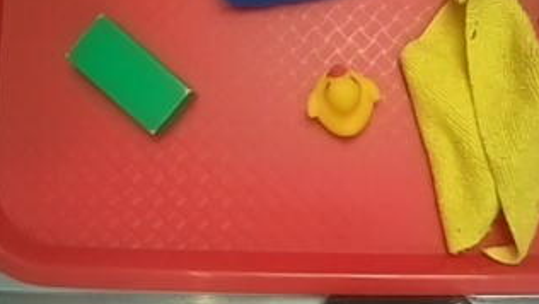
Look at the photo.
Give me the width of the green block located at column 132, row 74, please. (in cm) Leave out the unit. 3.1
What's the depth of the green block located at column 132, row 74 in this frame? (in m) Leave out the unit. 0.280
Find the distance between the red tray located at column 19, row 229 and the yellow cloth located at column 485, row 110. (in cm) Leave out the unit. 24.6
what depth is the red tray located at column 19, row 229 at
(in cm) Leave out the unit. 28.8
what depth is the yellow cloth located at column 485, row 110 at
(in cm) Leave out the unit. 26.8
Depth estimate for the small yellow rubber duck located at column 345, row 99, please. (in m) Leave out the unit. 0.274
